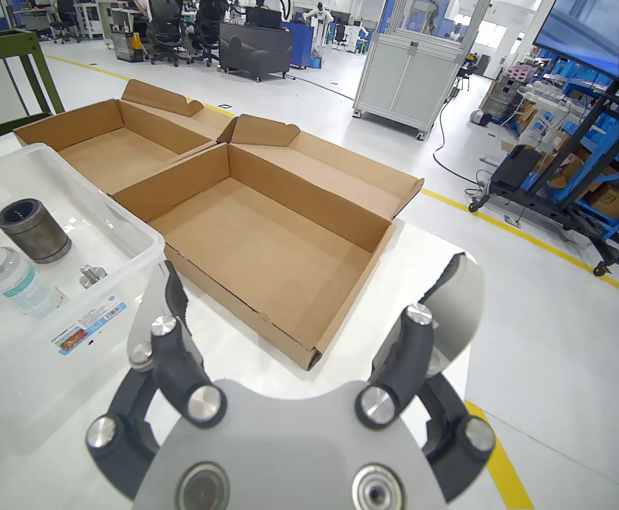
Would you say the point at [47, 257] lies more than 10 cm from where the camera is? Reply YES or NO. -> YES
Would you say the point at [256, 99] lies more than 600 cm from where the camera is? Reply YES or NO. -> NO
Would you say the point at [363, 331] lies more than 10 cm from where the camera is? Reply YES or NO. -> YES
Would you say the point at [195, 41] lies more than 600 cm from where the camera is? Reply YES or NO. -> NO
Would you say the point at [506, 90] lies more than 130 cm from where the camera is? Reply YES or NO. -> YES
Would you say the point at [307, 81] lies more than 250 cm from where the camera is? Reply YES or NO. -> YES
